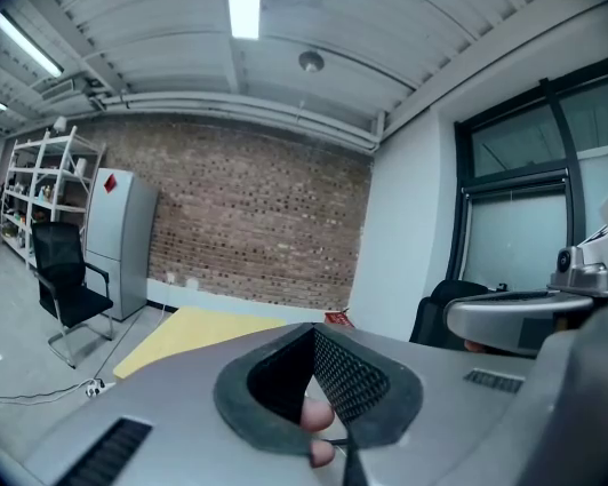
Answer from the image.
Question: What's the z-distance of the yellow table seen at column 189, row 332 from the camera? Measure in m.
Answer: 0.606 metres

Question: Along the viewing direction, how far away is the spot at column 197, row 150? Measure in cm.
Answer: 170.5 centimetres

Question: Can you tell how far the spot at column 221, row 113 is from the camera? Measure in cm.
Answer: 160.3 centimetres

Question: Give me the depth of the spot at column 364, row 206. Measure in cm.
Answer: 212.2 centimetres

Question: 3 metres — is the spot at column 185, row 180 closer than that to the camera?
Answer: yes

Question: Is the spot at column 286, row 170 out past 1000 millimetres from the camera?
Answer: yes

